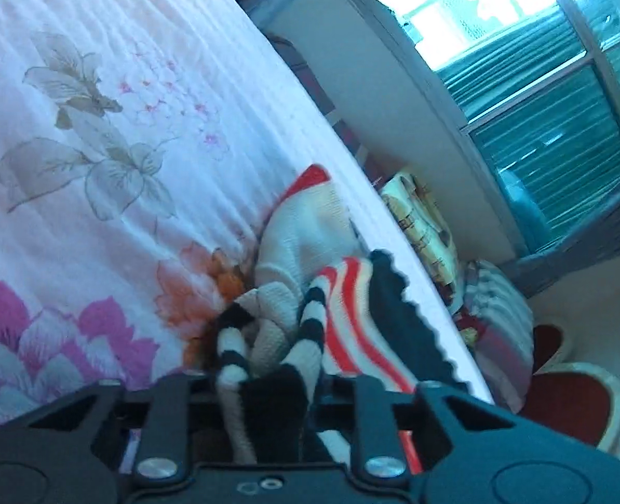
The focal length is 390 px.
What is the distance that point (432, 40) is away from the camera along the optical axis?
5.513 ft

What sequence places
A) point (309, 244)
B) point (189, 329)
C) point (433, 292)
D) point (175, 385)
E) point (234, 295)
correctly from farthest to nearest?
1. point (433, 292)
2. point (309, 244)
3. point (234, 295)
4. point (189, 329)
5. point (175, 385)

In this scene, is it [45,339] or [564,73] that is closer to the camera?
[45,339]

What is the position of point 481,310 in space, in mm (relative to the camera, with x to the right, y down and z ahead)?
(668, 221, 1380)

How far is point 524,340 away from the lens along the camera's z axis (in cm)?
136.7

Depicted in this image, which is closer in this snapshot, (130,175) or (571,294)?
(130,175)

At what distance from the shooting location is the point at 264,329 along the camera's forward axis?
0.143 m

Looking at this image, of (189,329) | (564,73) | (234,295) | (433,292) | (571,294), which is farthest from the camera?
(571,294)

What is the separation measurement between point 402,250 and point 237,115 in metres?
0.253

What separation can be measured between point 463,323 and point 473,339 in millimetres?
72

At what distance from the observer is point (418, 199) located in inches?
56.93

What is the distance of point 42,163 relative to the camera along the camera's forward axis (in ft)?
0.376

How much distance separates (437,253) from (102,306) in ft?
4.099

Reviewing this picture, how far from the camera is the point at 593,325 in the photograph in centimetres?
161.5

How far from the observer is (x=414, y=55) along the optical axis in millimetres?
1541

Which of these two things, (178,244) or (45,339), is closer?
(45,339)

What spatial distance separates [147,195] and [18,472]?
0.129 meters

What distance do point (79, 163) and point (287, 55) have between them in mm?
1553

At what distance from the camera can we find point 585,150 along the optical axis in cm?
157.9

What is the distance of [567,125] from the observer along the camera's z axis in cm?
156.7

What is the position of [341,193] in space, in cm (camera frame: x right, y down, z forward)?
(3.0, -5.5, 35.6)

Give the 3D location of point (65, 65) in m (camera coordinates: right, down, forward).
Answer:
(-0.114, -0.091, 0.141)

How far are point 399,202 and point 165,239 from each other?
3.728 ft
